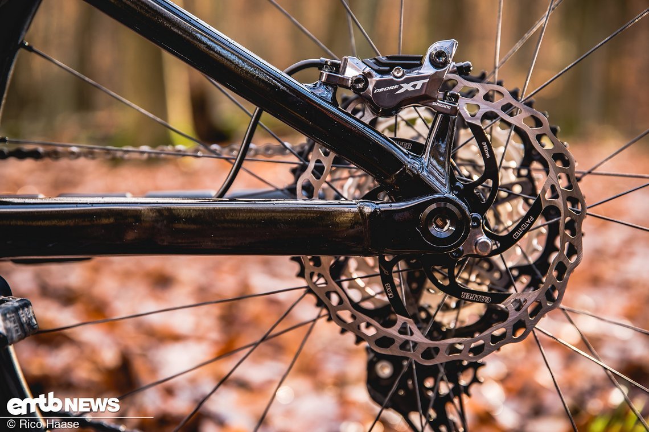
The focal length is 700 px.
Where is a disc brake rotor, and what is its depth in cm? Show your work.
Pixel: (462, 275)
Edge pixels: (365, 339), (553, 131)
Size in the image = √((553 - 365)² + (339 - 131)²) = 280 px
Real size ≈ 19.6 cm
Distance from the camera = focal length · real size / size in the image = 700 · 19.6 / 280 = 49.0 cm
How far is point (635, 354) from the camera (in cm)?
72.3
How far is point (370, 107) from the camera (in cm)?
45.4
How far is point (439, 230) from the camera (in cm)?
44.2
